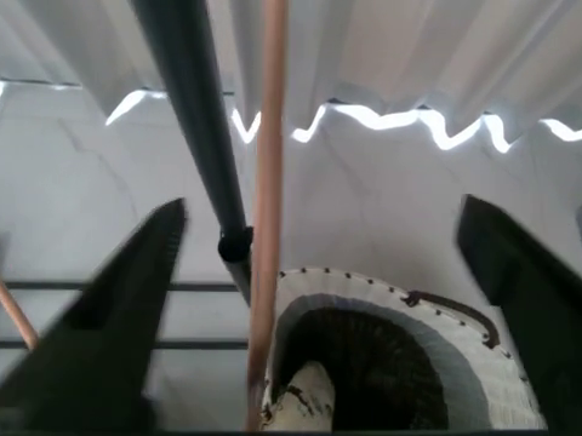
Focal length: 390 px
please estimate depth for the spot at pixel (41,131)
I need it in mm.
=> ~1136 mm.
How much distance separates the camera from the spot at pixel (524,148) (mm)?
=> ~1209 mm.
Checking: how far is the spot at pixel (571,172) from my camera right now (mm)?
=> ~1193 mm.
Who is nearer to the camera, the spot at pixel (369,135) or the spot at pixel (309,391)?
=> The spot at pixel (309,391).
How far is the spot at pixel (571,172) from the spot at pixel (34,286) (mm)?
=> ~1562 mm.
